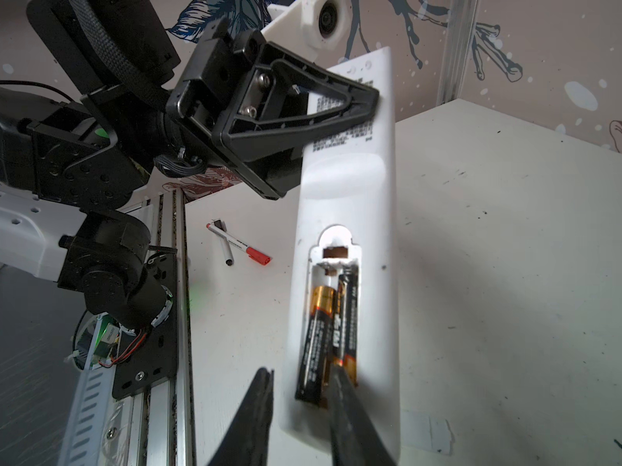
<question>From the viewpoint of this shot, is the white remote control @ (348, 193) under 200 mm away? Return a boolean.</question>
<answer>True</answer>
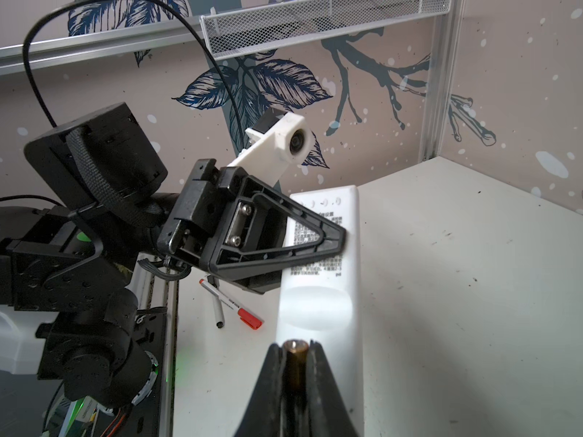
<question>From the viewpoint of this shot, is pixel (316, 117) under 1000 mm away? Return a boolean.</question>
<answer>True</answer>
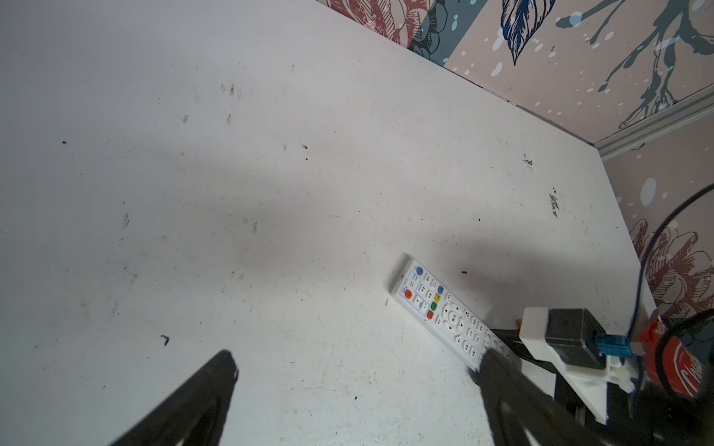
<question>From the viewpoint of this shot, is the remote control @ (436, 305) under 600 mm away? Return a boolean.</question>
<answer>True</answer>
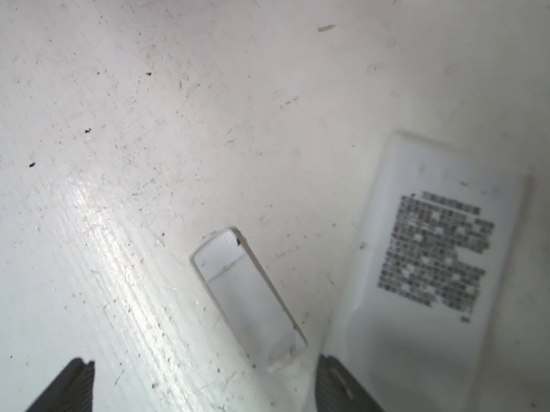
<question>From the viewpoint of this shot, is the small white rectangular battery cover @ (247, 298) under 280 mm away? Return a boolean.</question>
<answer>True</answer>
